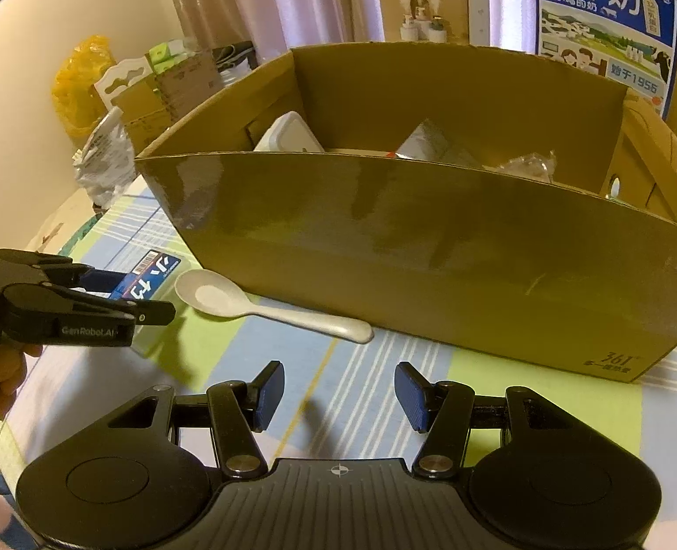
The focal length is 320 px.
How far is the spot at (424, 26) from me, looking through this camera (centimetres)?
34.7 cm.
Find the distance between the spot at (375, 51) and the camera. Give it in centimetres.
25.2 cm.
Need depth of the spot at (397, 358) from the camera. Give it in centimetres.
19.8 cm.
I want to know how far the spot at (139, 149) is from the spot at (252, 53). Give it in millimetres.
729 mm.
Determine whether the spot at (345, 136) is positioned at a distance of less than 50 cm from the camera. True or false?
True.
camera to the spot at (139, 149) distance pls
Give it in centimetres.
103.4 cm.
